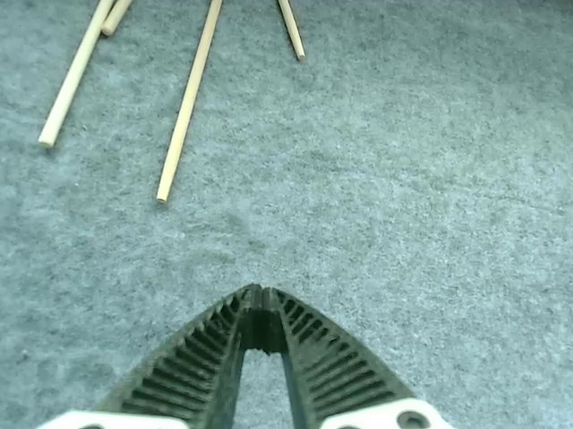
**How far does the thin straight stick seen at <190, 99> lie from the point of view of this shot?**
21.1 centimeters

**How far does the spot at <305, 150> lie from the point of view of this shot?**
21.9 centimeters

**How far does the spot at <257, 199> lie from the point of view of this shot?**
20.0 centimeters

**How far does the spot at <192, 119> lie from the point of view of this shot?**
21.0 centimeters

